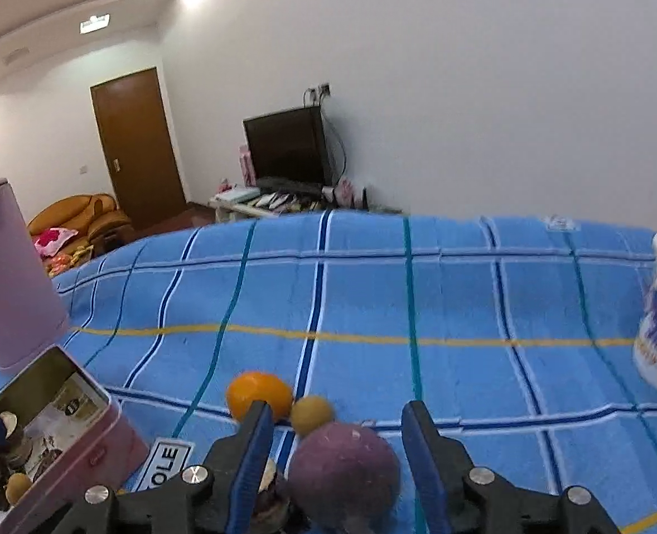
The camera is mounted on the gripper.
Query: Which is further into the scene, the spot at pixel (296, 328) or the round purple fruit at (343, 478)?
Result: The spot at pixel (296, 328)
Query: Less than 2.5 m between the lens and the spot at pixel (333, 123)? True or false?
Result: True
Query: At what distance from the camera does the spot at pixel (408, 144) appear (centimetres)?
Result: Approx. 141.7 cm
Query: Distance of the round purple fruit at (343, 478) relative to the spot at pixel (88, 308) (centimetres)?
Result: Approx. 41.8 cm
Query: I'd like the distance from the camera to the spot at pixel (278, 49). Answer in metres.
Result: Approx. 1.803 m
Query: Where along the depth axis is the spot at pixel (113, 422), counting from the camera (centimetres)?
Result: Approx. 15.8 cm
